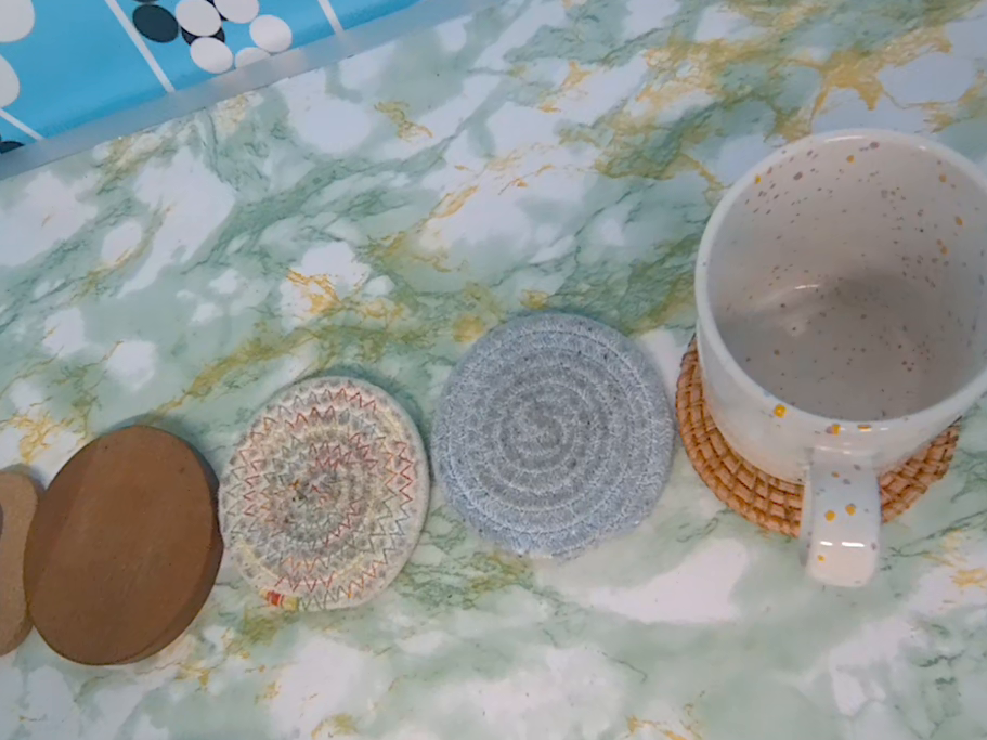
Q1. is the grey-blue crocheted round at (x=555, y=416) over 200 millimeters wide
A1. No.

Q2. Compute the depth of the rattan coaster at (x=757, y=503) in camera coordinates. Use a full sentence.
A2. The rattan coaster at (x=757, y=503) has a depth from the camera of 291 millimeters.

